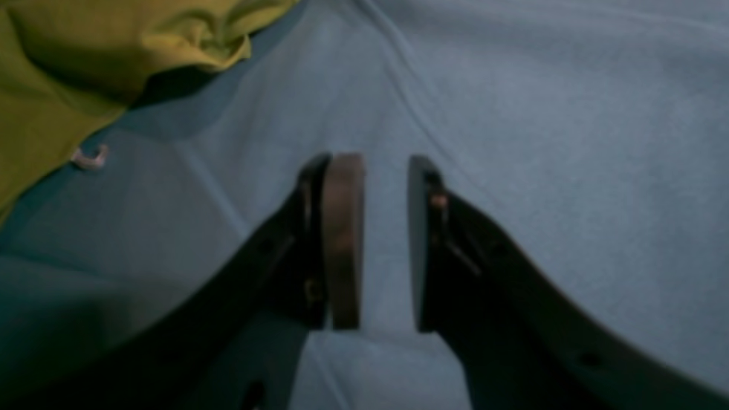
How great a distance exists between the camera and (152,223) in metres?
0.238

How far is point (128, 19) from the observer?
22.4cm

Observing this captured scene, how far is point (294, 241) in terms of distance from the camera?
8.3cm

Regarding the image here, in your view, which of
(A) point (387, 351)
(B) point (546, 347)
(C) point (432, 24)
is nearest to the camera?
(B) point (546, 347)

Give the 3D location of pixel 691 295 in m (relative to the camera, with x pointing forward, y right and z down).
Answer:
(0.216, 0.180, 0.050)

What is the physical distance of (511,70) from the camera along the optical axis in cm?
25.8

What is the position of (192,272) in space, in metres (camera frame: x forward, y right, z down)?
(0.229, -0.094, 0.038)

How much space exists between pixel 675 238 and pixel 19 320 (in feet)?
1.198

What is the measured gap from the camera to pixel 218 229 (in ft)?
0.772

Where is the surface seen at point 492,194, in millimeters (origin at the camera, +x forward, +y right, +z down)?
(235, 75, -6)

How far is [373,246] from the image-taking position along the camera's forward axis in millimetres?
229

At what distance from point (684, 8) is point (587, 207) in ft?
0.549

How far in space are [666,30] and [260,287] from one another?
32.1cm

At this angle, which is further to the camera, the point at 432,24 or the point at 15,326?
the point at 432,24

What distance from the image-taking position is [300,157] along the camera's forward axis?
24.6 centimetres

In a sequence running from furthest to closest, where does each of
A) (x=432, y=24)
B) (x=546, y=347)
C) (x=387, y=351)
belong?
(x=432, y=24) → (x=387, y=351) → (x=546, y=347)

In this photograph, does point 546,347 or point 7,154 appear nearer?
point 546,347

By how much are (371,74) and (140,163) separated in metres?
0.150

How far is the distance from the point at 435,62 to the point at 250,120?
123 millimetres

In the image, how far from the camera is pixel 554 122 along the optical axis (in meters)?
0.247

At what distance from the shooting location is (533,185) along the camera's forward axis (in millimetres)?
236

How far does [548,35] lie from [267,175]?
0.669 feet
